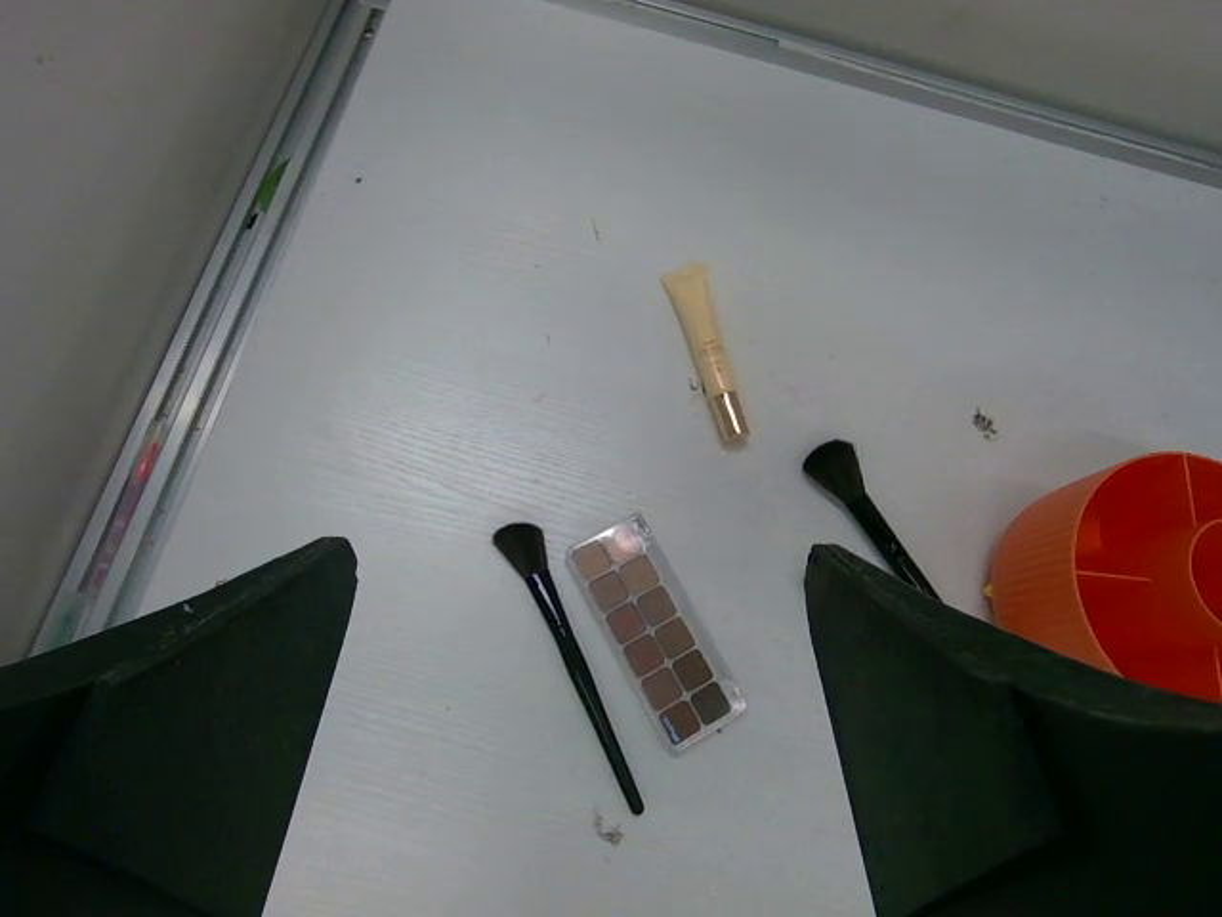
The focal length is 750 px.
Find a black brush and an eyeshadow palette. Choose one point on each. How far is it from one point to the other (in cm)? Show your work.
Black brush: pixel (833, 467), depth ≈ 46.5 cm
Eyeshadow palette: pixel (676, 669), depth ≈ 42.8 cm
Offset across the image ≈ 15.4 cm
Depth offset = 46.5 − 42.8 = 3.7 cm
Distance = √(offset across the image² + depth offset²) = √(15.4² + 3.7²) = 15.8 cm
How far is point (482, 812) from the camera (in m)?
0.400
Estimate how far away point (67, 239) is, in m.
0.414
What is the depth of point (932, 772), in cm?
9.2
